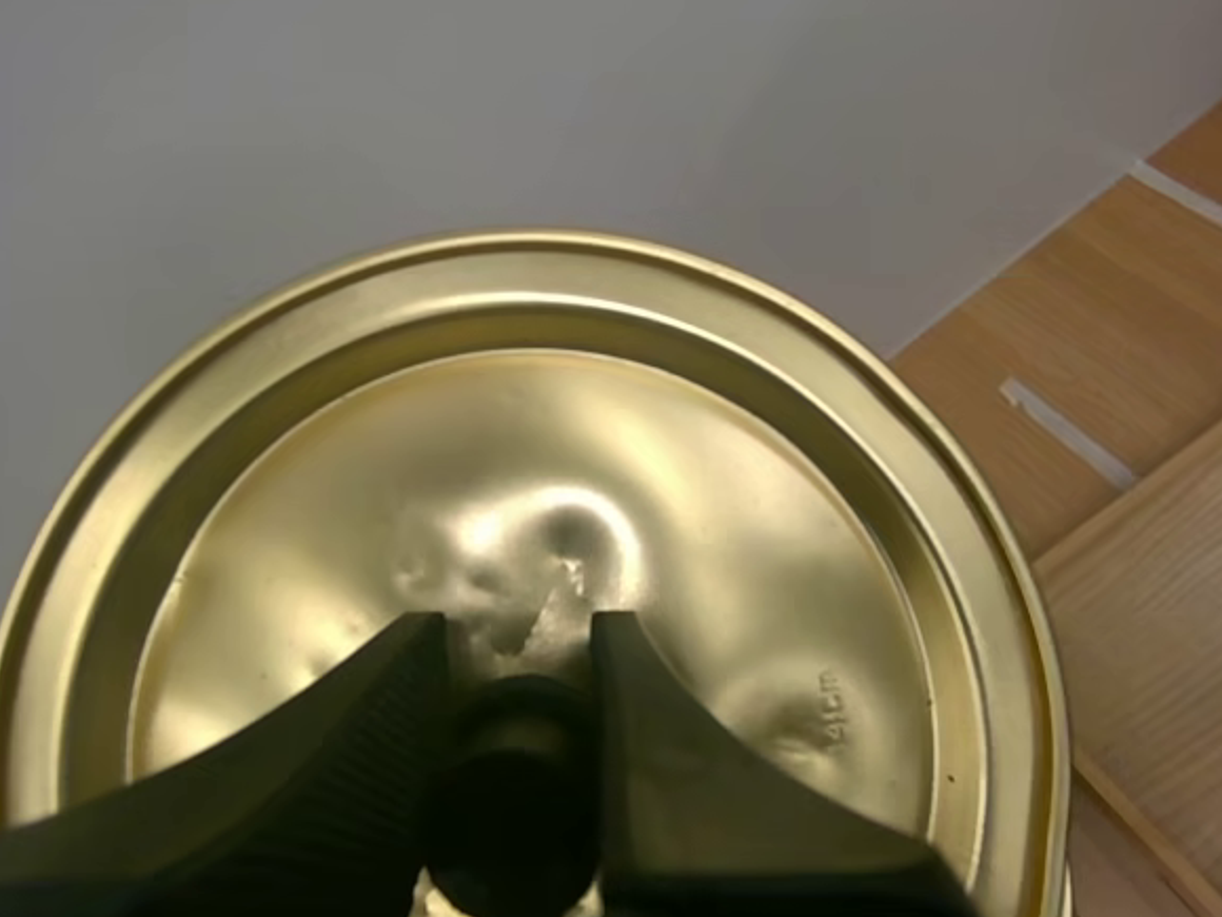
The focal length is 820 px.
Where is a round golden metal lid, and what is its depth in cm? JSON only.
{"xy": [515, 433], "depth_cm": 13.5}
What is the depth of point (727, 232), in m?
0.328
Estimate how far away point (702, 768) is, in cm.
7.4
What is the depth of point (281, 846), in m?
0.068
